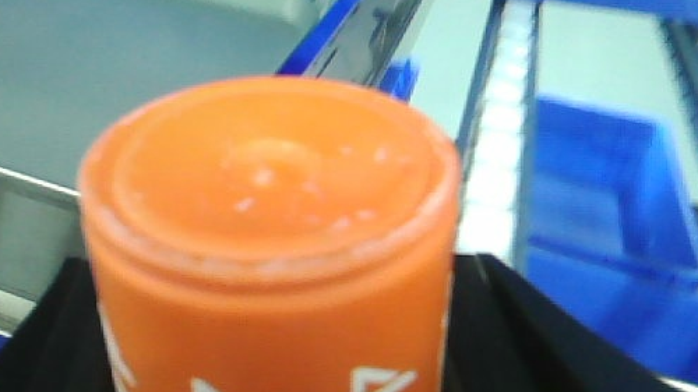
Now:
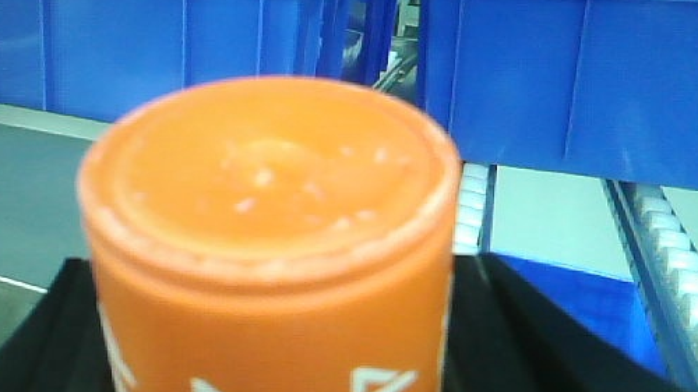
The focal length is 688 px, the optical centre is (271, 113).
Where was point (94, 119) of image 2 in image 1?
out of view
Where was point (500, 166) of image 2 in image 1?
[546, 6]
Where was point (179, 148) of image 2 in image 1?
moved
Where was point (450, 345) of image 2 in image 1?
on the gripper
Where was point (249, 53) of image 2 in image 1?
out of view
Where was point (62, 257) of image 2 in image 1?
[33, 123]
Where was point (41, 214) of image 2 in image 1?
[8, 65]
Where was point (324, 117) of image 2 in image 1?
moved
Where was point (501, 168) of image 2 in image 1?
[549, 1]
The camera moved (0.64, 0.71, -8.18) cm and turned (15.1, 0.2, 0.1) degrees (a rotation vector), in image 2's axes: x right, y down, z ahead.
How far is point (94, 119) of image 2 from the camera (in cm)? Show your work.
In image 1: out of view, so can't triangulate
Depth ≈ 61.7 cm
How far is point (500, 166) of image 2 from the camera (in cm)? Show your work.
In image 1: (546, 6)
Lens distortion: small
Corrected for the turn = (546, 6) rotated by (-15.1, -0.2, -0.1) degrees = (542, 188)
Parallax in x = 542 - 500 = 42 px
Pixels from centre = 542 - 271 = 271 px
Depth = (focal length · move right - pixels from centre · move ahead) / parallax = (688 · 0.64 - 271 · (-8.18)) / 42 = (440.32 - (-2216.78)) / 42 = 2657.1 / 42 = 63.3 cm
